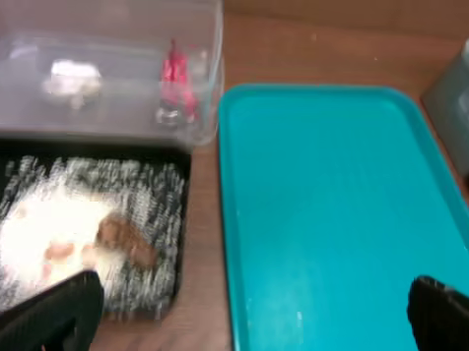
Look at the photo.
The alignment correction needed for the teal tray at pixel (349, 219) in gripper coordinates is 11 centimeters right and 14 centimeters down.
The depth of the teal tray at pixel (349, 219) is 38 centimeters.
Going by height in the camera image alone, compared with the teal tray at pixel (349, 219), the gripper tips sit lower.
